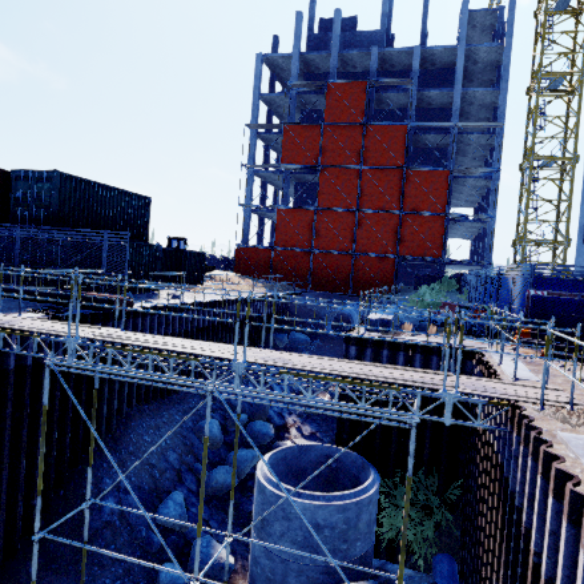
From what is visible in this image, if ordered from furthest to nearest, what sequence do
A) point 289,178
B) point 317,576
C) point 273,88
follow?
point 273,88
point 289,178
point 317,576

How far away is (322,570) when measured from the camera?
1043cm

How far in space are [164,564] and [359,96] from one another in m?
38.1

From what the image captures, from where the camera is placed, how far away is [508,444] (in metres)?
6.93

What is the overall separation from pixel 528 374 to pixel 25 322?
1206 centimetres

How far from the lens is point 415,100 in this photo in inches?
1531

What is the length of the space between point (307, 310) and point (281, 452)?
20357mm

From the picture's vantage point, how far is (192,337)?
2005 cm

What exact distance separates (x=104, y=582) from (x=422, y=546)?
29.2 feet

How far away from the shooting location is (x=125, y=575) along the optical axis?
12582mm

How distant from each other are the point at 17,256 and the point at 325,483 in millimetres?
14220

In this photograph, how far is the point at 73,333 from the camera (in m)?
10.1

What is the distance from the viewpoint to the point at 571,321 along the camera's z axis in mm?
12734

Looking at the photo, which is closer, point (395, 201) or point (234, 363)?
point (234, 363)

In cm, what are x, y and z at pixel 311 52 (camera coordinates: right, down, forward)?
(216, -2420, 4214)

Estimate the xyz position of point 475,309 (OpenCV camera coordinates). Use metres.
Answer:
(8.02, 0.70, 17.97)

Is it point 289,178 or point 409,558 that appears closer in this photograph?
point 409,558

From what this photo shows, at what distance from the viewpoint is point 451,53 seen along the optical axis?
1535 inches

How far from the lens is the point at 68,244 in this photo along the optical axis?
16.4m

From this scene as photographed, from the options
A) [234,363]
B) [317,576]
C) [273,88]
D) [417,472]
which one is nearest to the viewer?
[234,363]

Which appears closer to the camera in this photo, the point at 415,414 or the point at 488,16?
the point at 415,414

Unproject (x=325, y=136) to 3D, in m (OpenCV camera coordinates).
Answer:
(3.29, -14.82, 39.71)

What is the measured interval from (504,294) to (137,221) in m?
18.5
